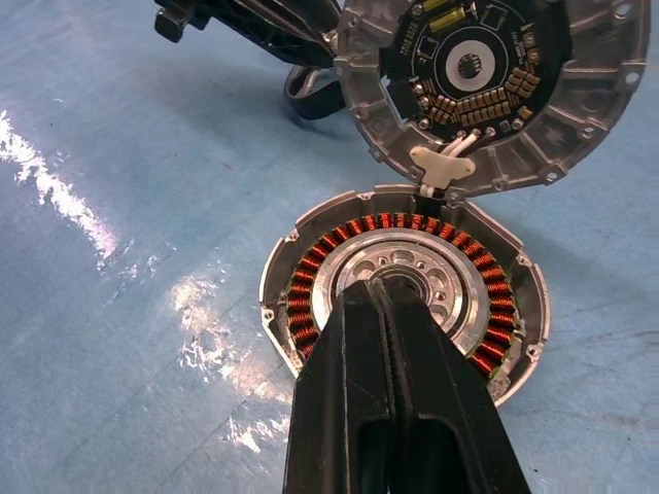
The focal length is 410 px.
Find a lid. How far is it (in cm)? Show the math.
Position in the image: (516, 86)
Edges: (346, 99), (629, 99)
Size in pixels = 629 − 346 = 283 px
Real size ≈ 9.1 cm
Depth = focal length × real size ÷ size in pixels = 410 × 9.1 ÷ 283 = 13.2 cm
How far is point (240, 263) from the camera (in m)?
0.199
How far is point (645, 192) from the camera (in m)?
0.200
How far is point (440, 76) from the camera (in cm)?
14.3
